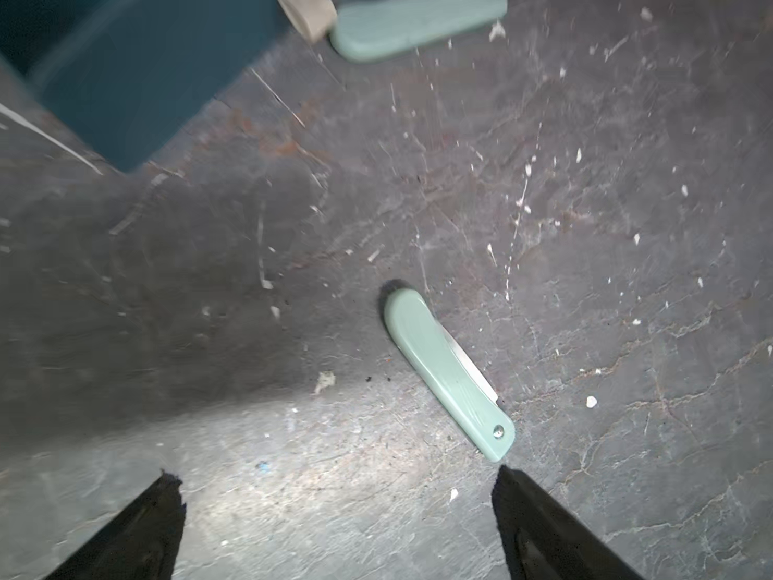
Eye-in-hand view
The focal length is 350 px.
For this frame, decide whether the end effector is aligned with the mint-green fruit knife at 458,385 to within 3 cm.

no

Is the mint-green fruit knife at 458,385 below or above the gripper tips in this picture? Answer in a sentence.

The mint-green fruit knife at 458,385 appears above the gripper tips in the picture.

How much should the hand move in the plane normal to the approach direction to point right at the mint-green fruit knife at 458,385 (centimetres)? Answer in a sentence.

You'd move 5.7 cm to the right and 2.4 cm down.

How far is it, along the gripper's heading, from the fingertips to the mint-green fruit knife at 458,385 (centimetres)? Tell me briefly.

7.2 cm more.

